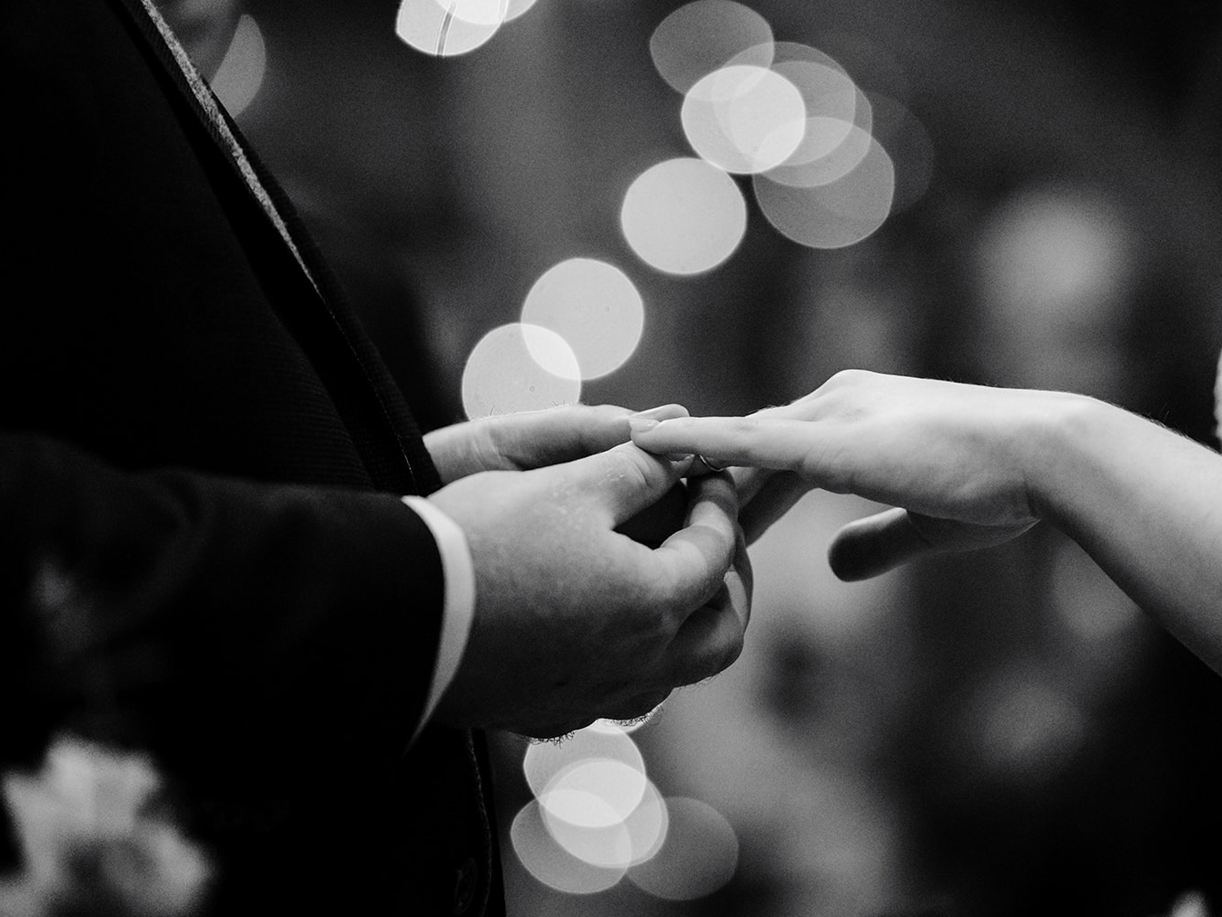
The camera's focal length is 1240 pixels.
Operator: How much farther from the camera is the spot at (x=1129, y=567) than the spot at (x=156, y=372)?
A: 11 cm
B: 17 cm
Robot: A
Operator: whether the white shirt cuff is farther from the viewer than the spot at (x=11, y=571)
A: Yes
B: No
Robot: A
Operator: What distance is the spot at (x=629, y=573) from the camera at?
A: 84 cm
B: 127 cm
C: 56 cm
D: 37 cm
Robot: C
Operator: How much is the distance from the spot at (x=156, y=372) to the white shirt cuff near (x=453, y=599)?
A: 9 cm
B: 6 cm
C: 15 cm
Robot: C
